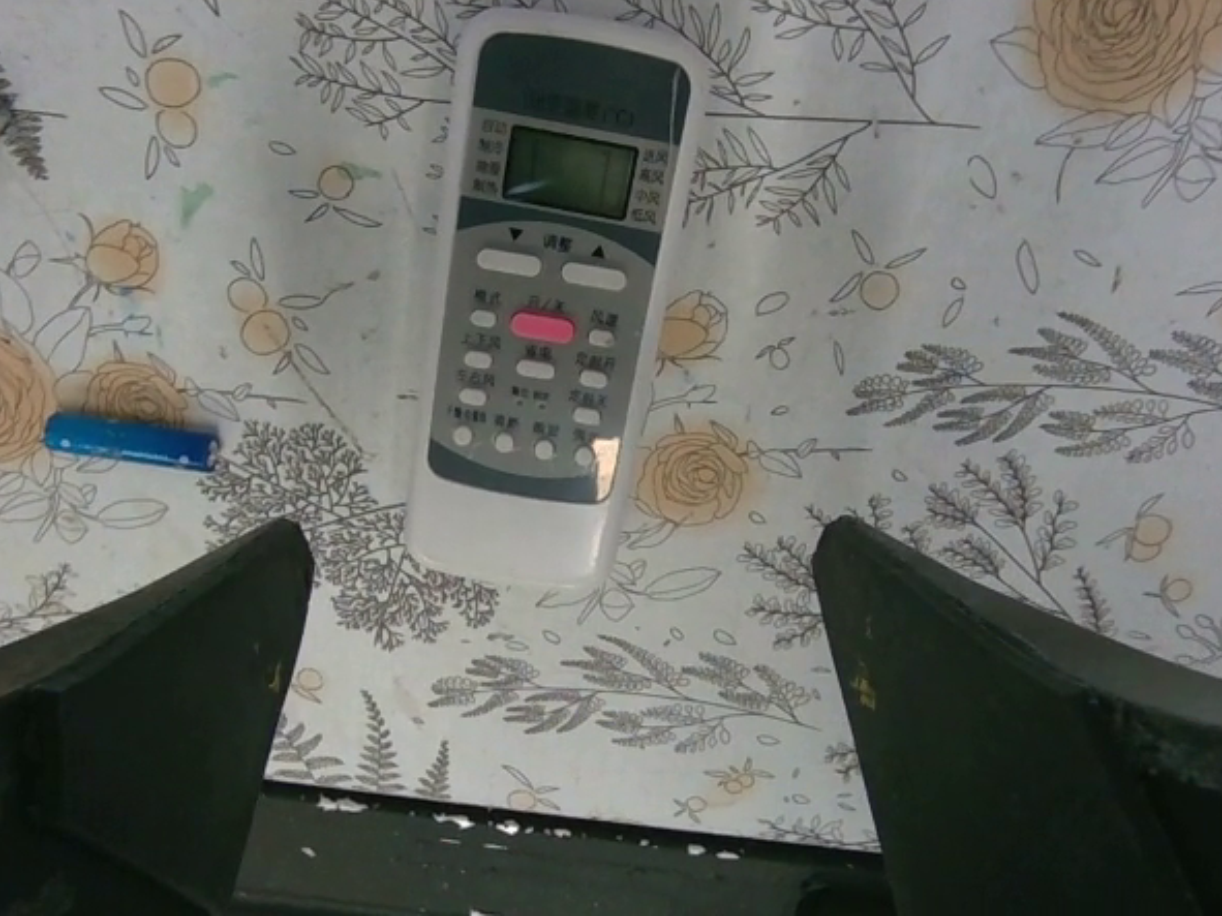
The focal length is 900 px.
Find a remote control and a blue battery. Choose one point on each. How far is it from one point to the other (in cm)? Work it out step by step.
Remote control: at (579, 89), depth: about 18.7 cm
Blue battery: at (79, 435), depth: about 22.6 cm
Gap in the image plane: about 14.6 cm
Depth gap = 22.6 - 18.7 = 3.9 cm
Distance = sqrt(gap in the image plane^2 + depth gap^2) = sqrt(14.6^2 + 3.9^2) = 15.1 cm
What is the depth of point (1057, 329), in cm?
21.6
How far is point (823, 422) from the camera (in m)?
0.226
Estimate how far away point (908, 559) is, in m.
0.119
